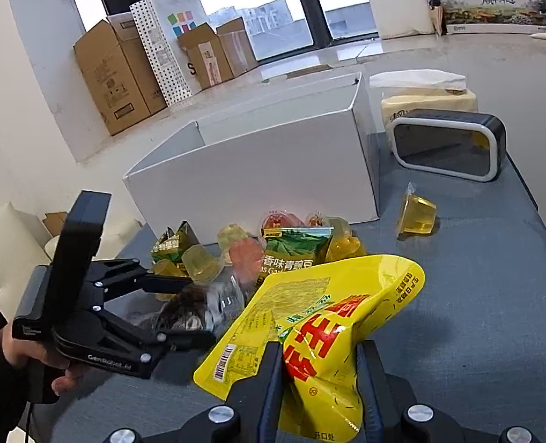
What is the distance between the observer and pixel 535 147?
48.9 centimetres

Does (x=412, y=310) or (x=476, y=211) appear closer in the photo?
(x=412, y=310)

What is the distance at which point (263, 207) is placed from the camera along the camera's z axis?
35.1 centimetres

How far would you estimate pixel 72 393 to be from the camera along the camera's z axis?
27.1 centimetres

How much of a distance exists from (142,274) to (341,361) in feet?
0.851

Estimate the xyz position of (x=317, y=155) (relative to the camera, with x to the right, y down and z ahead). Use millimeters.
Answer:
(40, -61, 299)

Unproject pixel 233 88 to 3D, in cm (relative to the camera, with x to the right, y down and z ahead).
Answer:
(-9.5, -30.2, 70.0)

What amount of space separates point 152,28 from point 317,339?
3.570 ft

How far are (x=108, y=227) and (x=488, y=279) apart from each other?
1.083 meters

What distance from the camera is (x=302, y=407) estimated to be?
0.102 meters

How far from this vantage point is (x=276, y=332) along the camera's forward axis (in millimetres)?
130

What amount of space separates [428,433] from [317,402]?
0.156 feet

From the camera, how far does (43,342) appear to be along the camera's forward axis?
19.9 cm

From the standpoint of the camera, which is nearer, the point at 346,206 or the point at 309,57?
the point at 346,206

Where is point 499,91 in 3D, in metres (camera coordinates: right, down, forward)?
(0.397, -0.257, 0.466)

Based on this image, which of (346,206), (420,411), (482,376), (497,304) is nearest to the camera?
(420,411)

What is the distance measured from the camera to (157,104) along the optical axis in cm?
99.6

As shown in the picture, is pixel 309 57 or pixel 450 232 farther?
pixel 309 57

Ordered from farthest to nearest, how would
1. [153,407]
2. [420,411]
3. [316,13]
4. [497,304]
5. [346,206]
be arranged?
[316,13] > [346,206] > [153,407] > [497,304] > [420,411]

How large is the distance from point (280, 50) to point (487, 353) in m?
1.206

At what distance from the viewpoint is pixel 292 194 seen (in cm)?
33.1

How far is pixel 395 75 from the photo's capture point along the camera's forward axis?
39.3 centimetres

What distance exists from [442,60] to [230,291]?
0.522 meters
